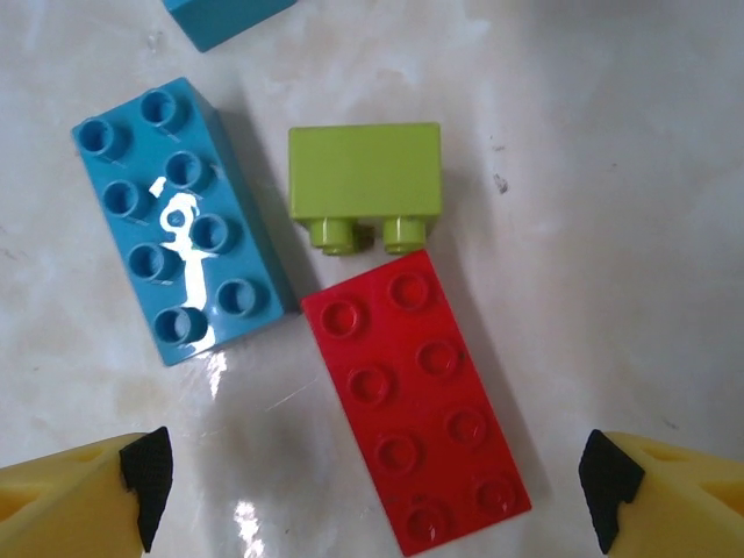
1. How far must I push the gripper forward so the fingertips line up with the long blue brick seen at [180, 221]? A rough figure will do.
4 cm.
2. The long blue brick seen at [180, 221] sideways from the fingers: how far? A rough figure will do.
5 cm to the left.
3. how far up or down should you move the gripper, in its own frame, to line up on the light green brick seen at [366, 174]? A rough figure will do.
5 cm up.
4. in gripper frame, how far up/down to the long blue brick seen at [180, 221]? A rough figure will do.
4 cm up.
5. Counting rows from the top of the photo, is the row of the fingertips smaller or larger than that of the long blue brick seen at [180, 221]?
Larger.
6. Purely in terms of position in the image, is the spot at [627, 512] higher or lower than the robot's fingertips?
Lower.
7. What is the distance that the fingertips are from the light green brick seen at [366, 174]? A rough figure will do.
6 cm.
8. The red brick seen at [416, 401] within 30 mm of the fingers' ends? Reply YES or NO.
YES.
